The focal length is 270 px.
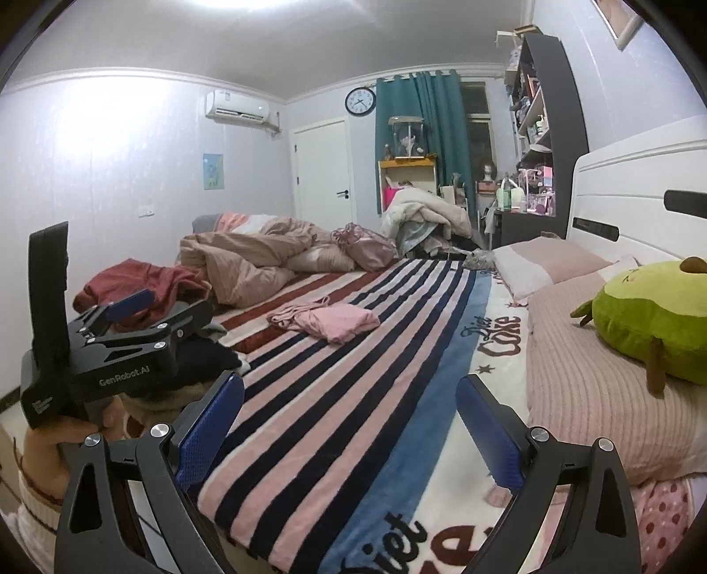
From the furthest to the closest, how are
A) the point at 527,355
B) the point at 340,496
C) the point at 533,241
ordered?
the point at 533,241, the point at 527,355, the point at 340,496

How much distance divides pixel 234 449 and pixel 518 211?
1.70 metres

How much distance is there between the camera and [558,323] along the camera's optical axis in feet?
1.48

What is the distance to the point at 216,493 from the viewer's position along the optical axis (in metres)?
0.26

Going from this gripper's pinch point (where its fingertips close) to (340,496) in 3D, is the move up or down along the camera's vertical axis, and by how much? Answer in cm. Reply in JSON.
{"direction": "down", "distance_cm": 19.8}

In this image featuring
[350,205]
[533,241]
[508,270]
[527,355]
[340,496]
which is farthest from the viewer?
[350,205]

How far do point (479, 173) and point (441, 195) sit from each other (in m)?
0.58

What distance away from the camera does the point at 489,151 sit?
2.43m

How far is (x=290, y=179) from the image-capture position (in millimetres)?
3549

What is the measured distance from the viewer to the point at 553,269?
2.391 feet

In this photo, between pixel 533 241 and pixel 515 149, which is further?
pixel 515 149

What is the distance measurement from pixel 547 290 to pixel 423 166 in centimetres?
248.7

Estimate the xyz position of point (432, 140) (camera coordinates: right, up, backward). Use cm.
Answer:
(94.2, 175.5, -253.4)

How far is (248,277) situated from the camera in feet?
2.93

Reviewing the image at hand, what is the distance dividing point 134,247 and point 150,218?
301 millimetres

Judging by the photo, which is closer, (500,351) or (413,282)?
(500,351)

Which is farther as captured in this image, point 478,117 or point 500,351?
point 478,117

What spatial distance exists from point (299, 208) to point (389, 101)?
1.92 metres

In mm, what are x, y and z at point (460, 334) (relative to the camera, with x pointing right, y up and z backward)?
(278, -88, -629)

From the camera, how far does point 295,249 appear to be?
1185 millimetres

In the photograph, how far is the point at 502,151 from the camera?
7.662 feet

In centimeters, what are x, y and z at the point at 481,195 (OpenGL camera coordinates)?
(149.0, 115.7, -261.0)

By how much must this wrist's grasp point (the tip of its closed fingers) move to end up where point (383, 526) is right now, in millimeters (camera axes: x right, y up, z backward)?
(39, -212, -89)

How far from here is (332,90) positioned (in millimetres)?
2888

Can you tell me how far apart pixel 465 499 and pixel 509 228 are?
145.1 centimetres

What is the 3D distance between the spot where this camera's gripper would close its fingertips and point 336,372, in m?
0.41

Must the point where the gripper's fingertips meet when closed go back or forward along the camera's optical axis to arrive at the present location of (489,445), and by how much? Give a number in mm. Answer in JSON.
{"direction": "back", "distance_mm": 45}
